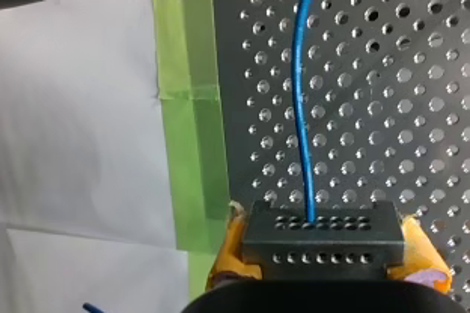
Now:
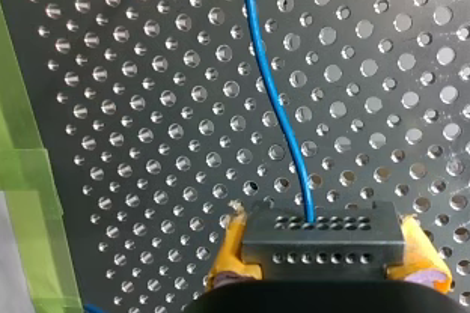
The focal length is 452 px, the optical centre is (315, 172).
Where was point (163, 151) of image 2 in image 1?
hidden
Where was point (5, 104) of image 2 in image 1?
[206, 182]
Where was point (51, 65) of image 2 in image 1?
[253, 156]
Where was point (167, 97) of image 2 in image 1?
[348, 194]
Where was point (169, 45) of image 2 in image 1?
[358, 154]
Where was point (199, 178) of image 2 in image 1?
hidden
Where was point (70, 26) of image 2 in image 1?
[275, 128]
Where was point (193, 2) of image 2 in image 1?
[387, 123]
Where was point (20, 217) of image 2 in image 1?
[197, 275]
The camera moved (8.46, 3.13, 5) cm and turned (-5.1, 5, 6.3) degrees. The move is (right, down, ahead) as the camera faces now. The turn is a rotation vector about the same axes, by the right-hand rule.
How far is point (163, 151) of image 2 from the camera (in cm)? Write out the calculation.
Same point in image 1: hidden, so can't triangulate
Depth by eye ≈ 28.3 cm
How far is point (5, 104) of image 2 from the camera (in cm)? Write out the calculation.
Same point in image 1: (206, 182)
Lens distortion: small
Corrected for the turn = (206, 182) rotated by (5.1, -5, -6.3) degrees = (163, 156)
Disparity in x = 163 - 5 = 158 px
Pixels from centre = 163 - 315 = -152 px
Depth = (focal length * move right - pixels from centre * move ahead) / disparity = (452 * 8.46 - (-152) * 5) / 158 = (3823.92 - (-760)) / 158 = 4583.92 / 158 = 29.0 cm
